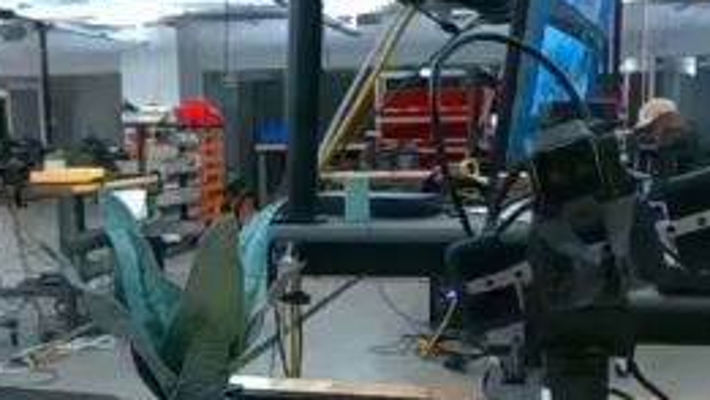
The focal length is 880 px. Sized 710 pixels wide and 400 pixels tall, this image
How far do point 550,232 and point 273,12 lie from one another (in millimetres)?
4040

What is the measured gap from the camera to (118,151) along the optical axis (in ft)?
14.035

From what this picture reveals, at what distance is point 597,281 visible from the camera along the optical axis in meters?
0.564

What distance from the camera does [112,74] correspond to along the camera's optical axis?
4.521 metres

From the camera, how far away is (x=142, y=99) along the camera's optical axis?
14.776 ft

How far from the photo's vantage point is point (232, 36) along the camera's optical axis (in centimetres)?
447.7

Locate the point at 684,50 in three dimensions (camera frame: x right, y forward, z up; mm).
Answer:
(1459, 4036, 653)

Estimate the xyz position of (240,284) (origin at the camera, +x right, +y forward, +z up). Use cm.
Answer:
(-7.4, 56.5, -5.5)

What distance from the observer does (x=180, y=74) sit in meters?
4.516

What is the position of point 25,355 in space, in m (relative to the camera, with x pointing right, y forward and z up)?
(-1.259, 3.295, -0.592)

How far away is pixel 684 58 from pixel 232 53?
2.118 meters

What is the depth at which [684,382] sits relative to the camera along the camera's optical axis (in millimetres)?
658

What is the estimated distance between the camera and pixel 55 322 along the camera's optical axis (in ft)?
11.931

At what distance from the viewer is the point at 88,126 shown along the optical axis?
4515mm
